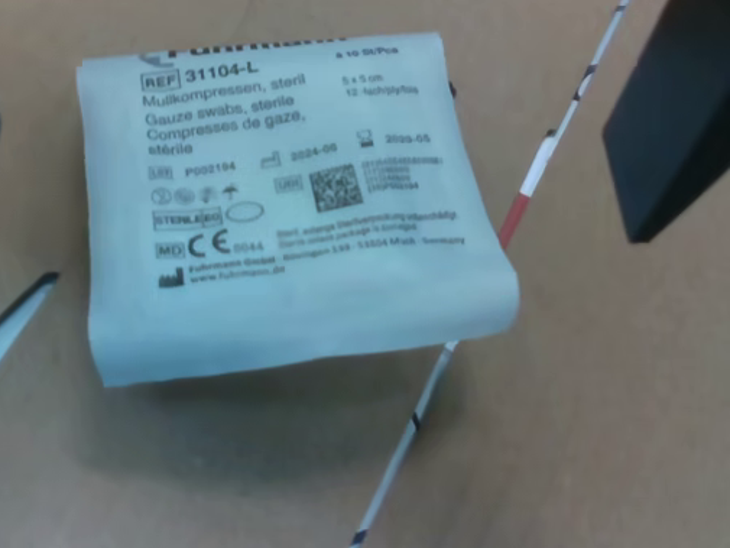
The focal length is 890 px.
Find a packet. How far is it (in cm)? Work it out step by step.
Location: (288, 206)
Edge pixels: (90, 224), (475, 182)
Size in the image = sqrt((475 - 90)**2 + (224 - 182)**2) = 387 px
True size ~ 6.9 cm
Distance = focal length * true size / size in the image = 890 * 6.9 / 387 = 15.9 cm
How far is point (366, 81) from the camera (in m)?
0.169
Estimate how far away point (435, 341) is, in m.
0.149
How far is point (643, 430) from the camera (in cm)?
16.8
